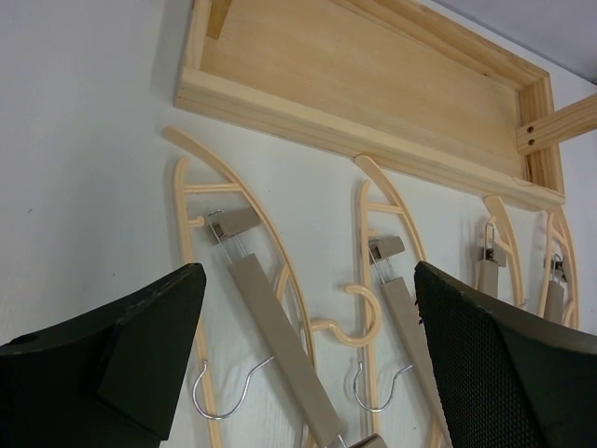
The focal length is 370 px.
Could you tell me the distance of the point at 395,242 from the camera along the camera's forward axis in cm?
44.3

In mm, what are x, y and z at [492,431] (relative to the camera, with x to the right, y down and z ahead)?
(44, 48, 84)

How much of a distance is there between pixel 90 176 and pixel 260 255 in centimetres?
17.0

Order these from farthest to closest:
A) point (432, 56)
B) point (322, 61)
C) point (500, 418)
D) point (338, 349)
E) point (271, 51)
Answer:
point (432, 56), point (322, 61), point (271, 51), point (338, 349), point (500, 418)

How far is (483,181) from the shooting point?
492 mm

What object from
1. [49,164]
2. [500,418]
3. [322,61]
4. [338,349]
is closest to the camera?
[500,418]

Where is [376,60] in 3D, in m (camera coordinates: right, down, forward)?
(0.102, -0.228, 0.502)

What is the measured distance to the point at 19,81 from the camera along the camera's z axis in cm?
31.0

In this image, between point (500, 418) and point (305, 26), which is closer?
point (500, 418)

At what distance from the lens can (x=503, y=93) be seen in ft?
2.021

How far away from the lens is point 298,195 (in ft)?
1.334

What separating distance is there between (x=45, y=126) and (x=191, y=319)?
0.281 meters

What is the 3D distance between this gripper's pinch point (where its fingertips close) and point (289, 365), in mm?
213

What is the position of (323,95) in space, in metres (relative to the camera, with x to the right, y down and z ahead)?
(0.025, -0.159, 0.448)

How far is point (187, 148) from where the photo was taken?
360 millimetres

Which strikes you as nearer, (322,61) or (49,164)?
(49,164)

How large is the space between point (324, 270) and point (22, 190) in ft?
0.931

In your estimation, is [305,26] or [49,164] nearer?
[49,164]

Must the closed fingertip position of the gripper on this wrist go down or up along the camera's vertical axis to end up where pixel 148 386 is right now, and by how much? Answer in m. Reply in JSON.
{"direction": "down", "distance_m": 0.026}

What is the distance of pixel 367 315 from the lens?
40.2 cm

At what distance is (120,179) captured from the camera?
0.329 m

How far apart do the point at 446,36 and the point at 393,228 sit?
0.313 metres

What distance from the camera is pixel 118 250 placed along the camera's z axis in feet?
1.033

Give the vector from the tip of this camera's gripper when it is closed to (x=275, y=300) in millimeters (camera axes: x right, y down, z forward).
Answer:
(-27, 52, 195)

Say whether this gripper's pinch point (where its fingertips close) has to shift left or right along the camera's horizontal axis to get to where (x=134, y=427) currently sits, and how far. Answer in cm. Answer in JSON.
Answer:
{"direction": "left", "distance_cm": 4.4}

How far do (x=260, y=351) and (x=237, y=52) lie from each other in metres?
0.322

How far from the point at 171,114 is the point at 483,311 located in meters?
0.350
